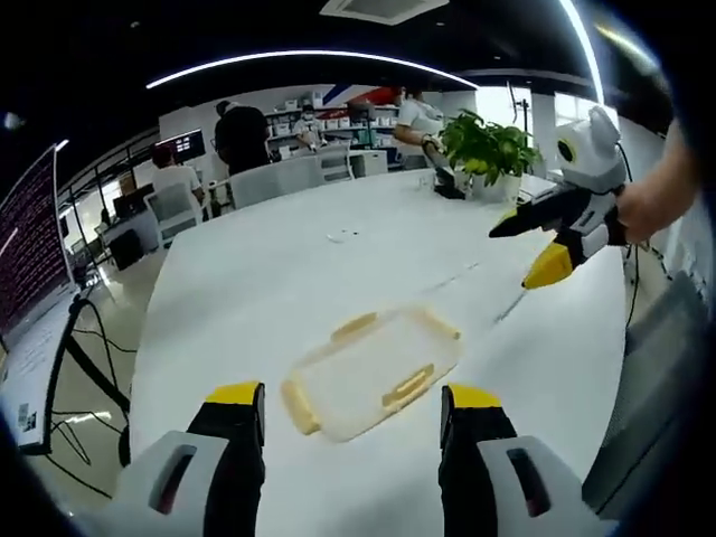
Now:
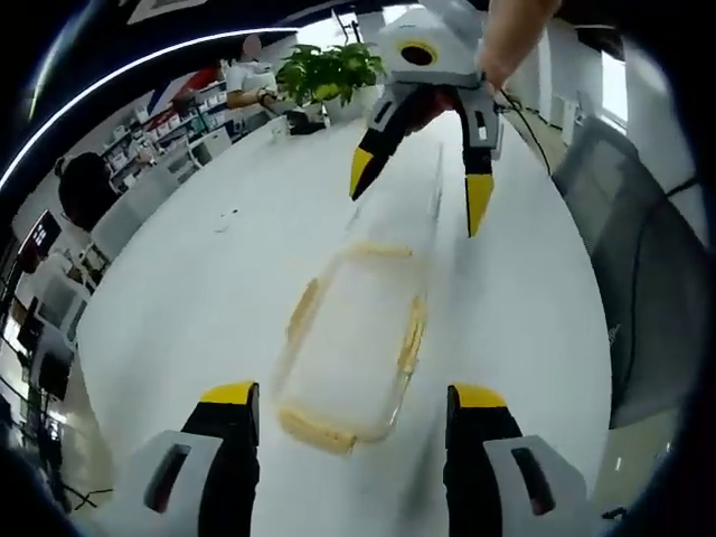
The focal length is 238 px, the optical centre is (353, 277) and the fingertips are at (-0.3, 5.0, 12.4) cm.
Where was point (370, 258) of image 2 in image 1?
[425, 323]
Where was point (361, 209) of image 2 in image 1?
[447, 284]
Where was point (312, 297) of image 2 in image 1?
[366, 323]
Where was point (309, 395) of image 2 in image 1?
[315, 383]
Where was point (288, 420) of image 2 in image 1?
[288, 388]
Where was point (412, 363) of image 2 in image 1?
[397, 407]
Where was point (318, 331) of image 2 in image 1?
[354, 350]
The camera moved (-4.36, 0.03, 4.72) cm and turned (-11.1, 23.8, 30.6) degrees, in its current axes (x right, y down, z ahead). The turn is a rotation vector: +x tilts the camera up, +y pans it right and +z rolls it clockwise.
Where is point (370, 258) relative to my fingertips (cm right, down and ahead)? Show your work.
In image 1: (425, 323)
Lens distortion: too large to triangulate
Estimated depth ~ 25.8 cm
Right of the camera = (x - centre x) * depth / focal length = (370 - 353) * 25.8 / 238 = 1.8 cm
Down from the camera = (y - centre y) * depth / focal length = (258 - 277) * 25.8 / 238 = -2.1 cm
From the fingertips = (right, down, depth) - fingertips = (1.8, -2.1, 25.8) - (-0.3, 5.0, 12.4) = (2.1, -7.1, 13.4) cm
Between the fingers? no
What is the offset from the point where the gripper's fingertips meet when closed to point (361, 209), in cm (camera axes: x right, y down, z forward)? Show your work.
In image 1: (447, 284)
Lens distortion: too large to triangulate
Estimated depth ~ 32.0 cm
Right of the camera ~ 1.1 cm
Down from the camera ~ -9.4 cm
From the fingertips = (right, down, depth) - fingertips = (1.1, -9.4, 32.0) - (-0.3, 5.0, 12.4) = (1.4, -14.4, 19.6) cm
Between the fingers? no
